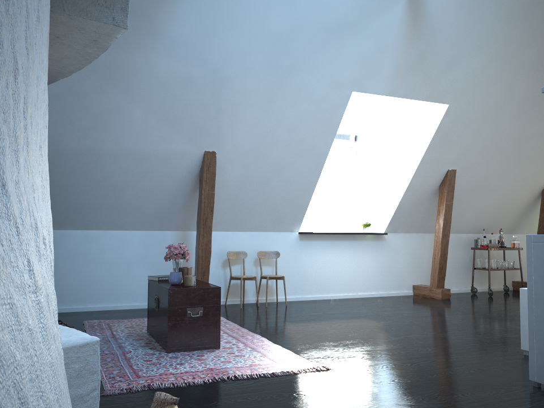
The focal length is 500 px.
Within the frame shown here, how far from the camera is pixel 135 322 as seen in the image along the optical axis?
513 cm

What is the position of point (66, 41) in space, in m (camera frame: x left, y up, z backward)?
(0.50, 0.39, -1.21)

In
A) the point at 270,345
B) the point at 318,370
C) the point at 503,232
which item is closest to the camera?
the point at 318,370

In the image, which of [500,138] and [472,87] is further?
[500,138]

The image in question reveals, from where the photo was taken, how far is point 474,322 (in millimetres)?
5321

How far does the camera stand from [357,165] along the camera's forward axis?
13.5m

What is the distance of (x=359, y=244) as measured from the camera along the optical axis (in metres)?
7.43

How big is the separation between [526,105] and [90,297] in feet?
20.3

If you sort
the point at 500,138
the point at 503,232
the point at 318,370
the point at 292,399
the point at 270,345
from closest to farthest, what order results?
the point at 292,399, the point at 318,370, the point at 270,345, the point at 500,138, the point at 503,232

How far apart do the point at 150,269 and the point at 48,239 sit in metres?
5.62

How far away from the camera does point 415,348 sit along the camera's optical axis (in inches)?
159

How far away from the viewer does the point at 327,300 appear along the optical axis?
6.97 m

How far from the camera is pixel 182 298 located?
389 centimetres

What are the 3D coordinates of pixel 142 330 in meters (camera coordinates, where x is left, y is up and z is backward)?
(1.22, -1.19, -4.69)

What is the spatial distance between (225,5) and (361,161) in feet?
30.2

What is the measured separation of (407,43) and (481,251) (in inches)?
166

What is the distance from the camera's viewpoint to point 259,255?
6.63 meters

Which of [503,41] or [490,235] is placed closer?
[503,41]

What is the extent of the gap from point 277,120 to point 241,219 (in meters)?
1.47

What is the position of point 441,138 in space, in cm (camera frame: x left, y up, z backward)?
(-227, 88, -674)

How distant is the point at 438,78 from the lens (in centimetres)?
611

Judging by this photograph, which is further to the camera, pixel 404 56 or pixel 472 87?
pixel 472 87

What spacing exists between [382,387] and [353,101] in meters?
4.08
